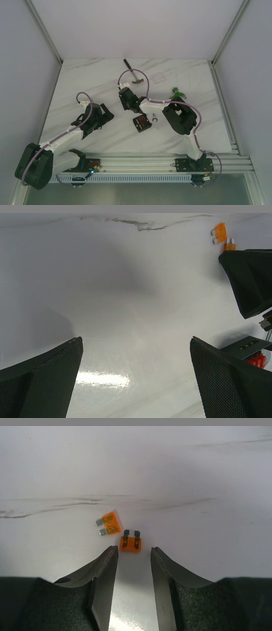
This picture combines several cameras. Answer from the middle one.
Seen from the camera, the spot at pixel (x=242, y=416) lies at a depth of 7.5 centimeters.
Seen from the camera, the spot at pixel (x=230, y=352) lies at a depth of 24.5 centimeters.
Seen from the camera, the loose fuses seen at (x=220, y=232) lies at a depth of 20.9 centimeters.
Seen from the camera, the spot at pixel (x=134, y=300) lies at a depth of 17.7 centimeters.
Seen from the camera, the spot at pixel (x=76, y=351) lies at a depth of 13.9 centimeters.
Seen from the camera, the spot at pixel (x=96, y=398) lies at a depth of 18.0 centimeters.
